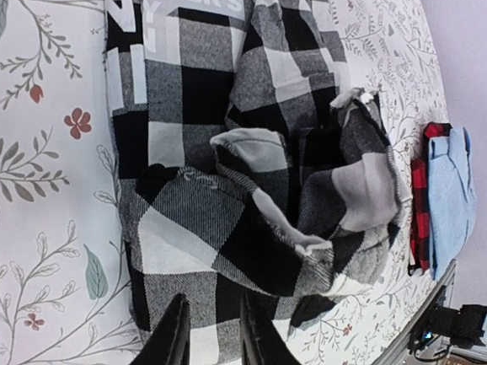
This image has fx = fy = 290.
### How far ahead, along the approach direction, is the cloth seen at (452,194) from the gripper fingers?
approx. 222 millimeters

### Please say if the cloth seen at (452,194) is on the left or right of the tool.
right

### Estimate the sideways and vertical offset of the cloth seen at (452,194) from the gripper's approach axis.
367 millimeters to the right; 108 millimeters down

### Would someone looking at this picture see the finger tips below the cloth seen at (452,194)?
yes

